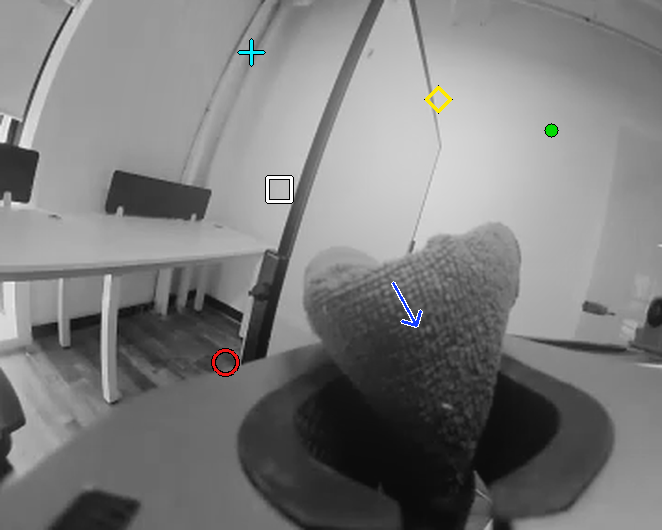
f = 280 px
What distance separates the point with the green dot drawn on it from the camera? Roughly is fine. 1.4 m.
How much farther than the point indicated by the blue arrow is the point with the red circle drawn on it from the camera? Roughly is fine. 1.9 m.
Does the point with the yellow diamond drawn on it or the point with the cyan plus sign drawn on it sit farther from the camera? The point with the cyan plus sign drawn on it.
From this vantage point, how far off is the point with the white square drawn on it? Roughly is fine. 2.2 m.
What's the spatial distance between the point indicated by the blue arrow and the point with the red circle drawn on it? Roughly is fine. 2.2 m.
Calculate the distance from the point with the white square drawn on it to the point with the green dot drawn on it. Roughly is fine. 2.1 m.
